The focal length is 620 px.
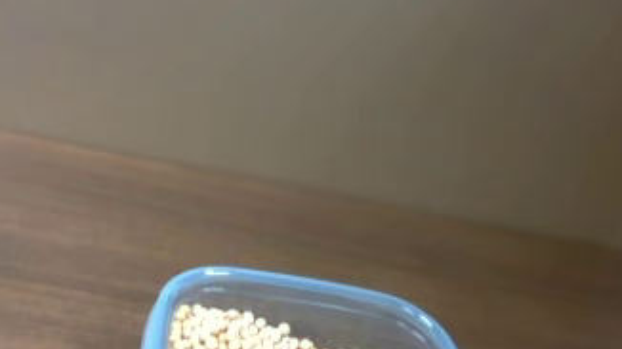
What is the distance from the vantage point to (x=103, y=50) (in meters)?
0.57

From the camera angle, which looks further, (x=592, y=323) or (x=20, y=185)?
(x=592, y=323)

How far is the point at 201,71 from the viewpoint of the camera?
58.8cm

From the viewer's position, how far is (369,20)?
0.59 m

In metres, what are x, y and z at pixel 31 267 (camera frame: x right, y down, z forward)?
(-0.192, 0.064, 0.410)

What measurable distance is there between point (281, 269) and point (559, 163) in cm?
35.4

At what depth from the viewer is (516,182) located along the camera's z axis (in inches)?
26.85

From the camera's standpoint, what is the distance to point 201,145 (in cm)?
62.0

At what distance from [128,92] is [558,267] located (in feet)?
1.51

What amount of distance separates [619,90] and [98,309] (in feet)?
1.80

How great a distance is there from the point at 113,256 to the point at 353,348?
197 millimetres

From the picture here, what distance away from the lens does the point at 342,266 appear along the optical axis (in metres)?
0.53

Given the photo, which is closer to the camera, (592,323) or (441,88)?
(592,323)

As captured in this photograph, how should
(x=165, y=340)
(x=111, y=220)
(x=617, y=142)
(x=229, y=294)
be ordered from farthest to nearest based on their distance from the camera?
(x=617, y=142)
(x=111, y=220)
(x=229, y=294)
(x=165, y=340)

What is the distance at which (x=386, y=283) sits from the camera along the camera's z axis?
520 mm

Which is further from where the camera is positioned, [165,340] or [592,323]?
[592,323]

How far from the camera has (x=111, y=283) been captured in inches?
16.50

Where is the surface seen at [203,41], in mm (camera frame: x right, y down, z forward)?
(-102, -125, 577)

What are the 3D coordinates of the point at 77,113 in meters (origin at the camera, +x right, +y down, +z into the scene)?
(-0.228, -0.059, 0.589)

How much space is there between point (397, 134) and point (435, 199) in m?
0.09

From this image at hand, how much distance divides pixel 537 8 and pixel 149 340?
49.5cm

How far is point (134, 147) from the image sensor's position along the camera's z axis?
0.61 m

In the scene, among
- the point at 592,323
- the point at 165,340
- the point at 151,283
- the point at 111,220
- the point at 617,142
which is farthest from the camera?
the point at 617,142
